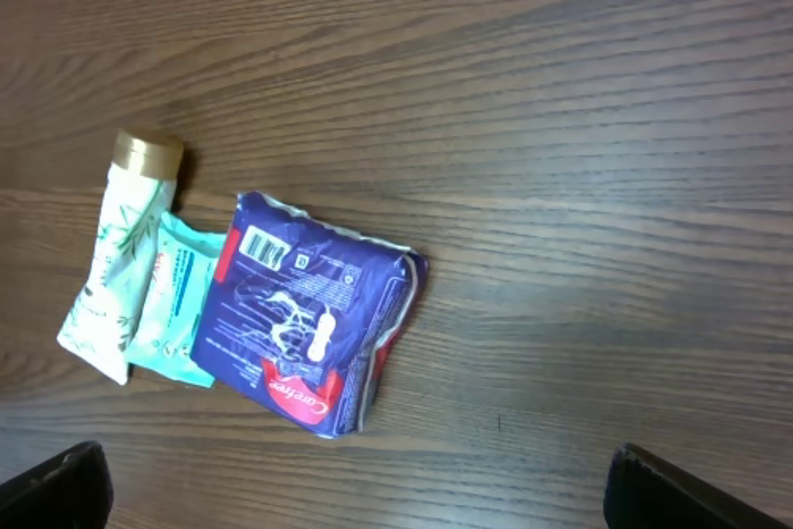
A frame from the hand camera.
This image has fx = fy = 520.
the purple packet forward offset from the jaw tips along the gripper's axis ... 8 inches.
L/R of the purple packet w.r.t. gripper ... Left.
